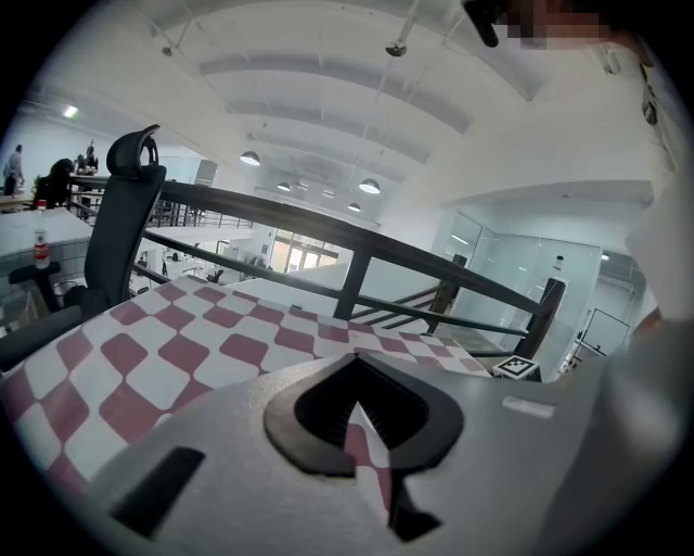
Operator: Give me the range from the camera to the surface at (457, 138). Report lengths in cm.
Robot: approximately 245 centimetres
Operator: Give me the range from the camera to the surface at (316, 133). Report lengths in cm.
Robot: approximately 363 centimetres
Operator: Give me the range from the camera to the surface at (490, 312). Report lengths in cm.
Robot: approximately 321 centimetres
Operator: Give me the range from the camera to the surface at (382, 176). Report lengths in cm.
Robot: approximately 499 centimetres
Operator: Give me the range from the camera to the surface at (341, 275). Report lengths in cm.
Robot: approximately 213 centimetres
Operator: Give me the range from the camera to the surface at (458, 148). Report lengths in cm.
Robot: approximately 242 centimetres
